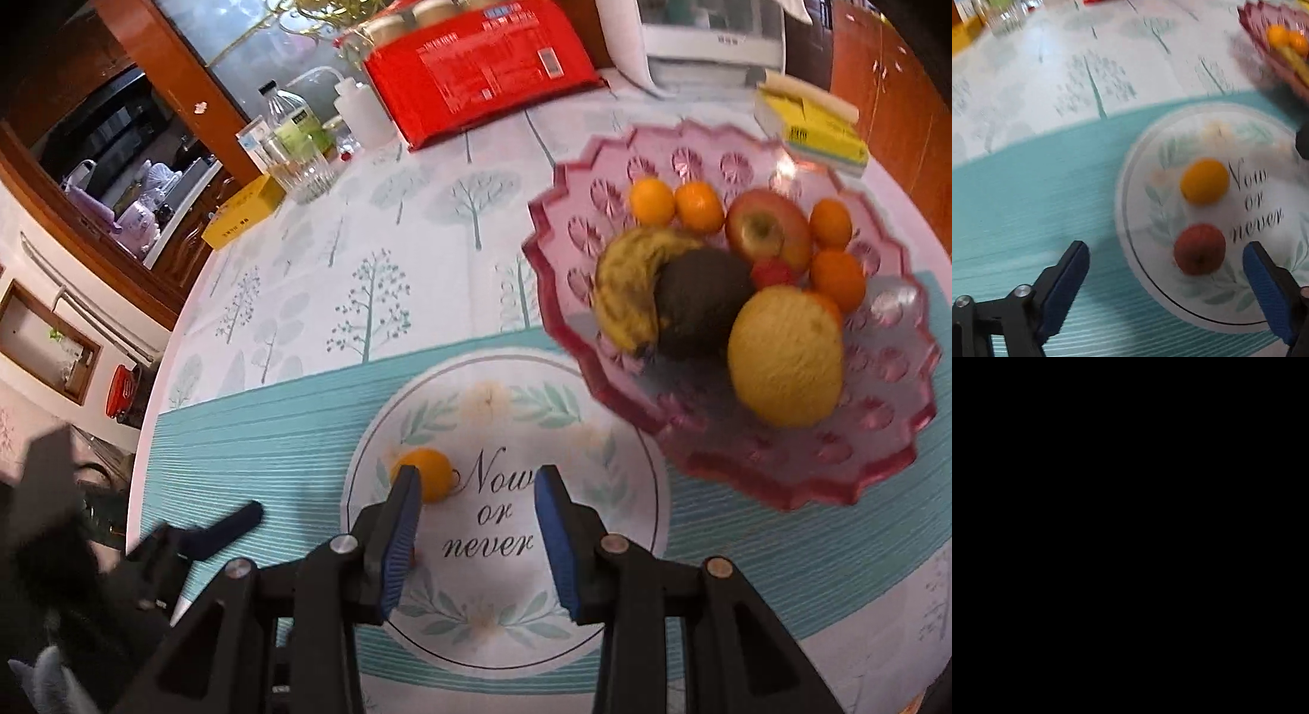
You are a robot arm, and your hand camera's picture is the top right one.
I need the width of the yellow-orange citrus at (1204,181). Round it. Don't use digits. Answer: Four centimetres
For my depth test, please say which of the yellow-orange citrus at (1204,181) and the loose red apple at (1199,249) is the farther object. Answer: The yellow-orange citrus
